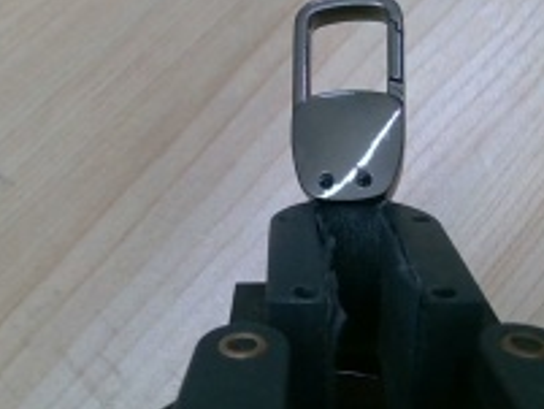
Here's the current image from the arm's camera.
| depth of the spot at pixel [288, 185] (cm) | 18 |
| pixel of the grey metal snap clip | [347, 98] |
